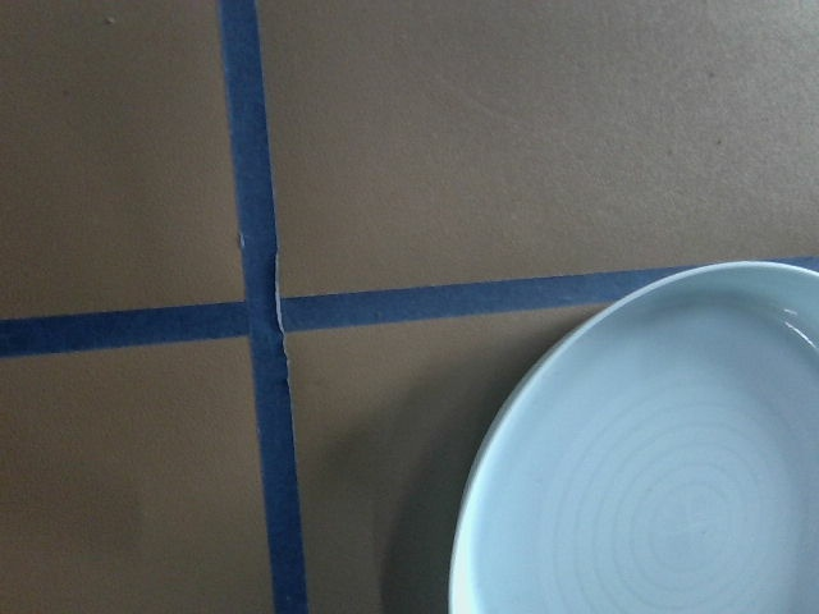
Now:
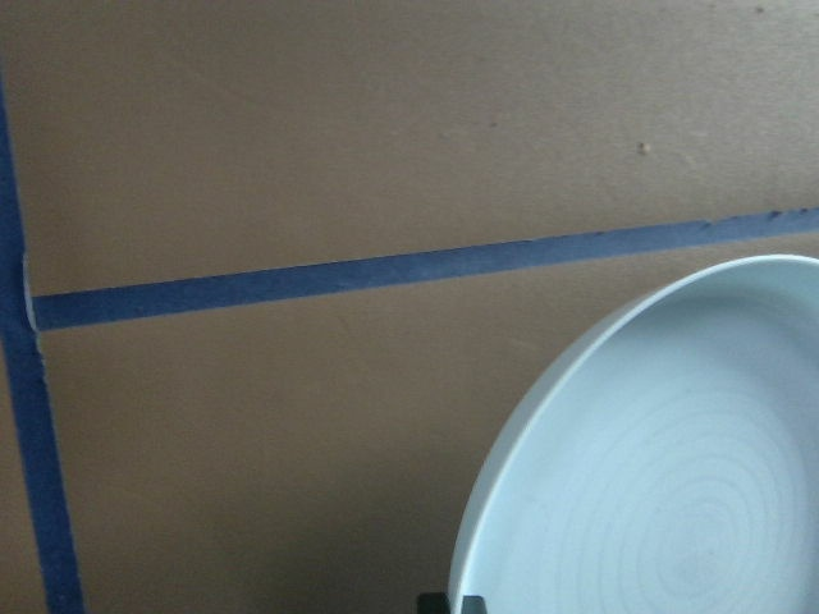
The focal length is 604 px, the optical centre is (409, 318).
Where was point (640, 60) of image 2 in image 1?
out of view
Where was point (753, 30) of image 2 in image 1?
out of view
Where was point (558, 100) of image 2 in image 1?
out of view
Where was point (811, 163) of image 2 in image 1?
out of view
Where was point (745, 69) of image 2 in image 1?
out of view
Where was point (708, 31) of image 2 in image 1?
out of view
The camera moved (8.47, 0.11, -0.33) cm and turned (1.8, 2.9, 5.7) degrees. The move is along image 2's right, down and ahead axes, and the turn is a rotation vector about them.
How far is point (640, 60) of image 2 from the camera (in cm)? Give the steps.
In image 1: out of view, so can't triangulate
Depth by eye ≈ 23.3 cm
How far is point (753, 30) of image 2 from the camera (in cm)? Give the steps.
In image 1: out of view, so can't triangulate
Depth by eye ≈ 24.7 cm
